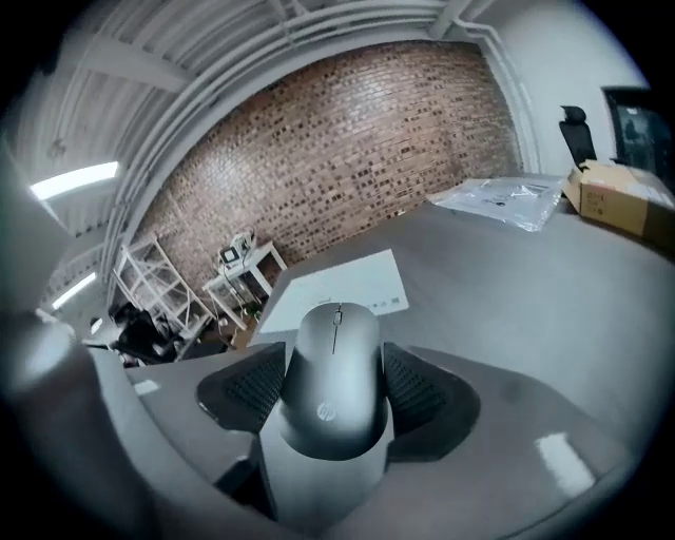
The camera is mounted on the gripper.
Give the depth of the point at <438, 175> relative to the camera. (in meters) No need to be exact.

1.5m

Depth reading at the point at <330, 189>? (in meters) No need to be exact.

1.6m

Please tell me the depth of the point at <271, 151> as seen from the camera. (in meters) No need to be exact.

1.4m

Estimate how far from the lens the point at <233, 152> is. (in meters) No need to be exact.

1.4m

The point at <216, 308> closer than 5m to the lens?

Yes

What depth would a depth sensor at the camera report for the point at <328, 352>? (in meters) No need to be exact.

0.1m

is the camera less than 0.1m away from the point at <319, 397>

Yes

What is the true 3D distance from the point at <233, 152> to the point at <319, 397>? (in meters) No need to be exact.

2.2m

